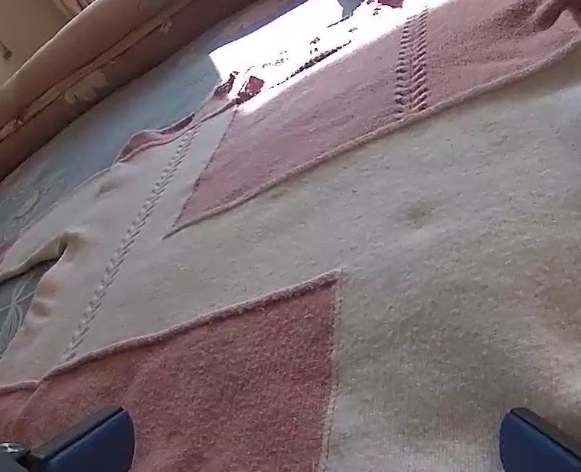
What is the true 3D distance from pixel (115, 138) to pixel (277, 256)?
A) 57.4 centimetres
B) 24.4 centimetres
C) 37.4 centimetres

A

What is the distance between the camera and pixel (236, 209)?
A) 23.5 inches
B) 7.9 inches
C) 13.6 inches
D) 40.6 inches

C

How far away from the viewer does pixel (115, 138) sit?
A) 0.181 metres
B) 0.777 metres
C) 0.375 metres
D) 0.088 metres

B

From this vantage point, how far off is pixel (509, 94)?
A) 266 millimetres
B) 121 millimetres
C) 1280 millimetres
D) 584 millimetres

A

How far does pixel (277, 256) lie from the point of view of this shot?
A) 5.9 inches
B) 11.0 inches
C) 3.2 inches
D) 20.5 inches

B

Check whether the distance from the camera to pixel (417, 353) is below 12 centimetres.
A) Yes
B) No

B

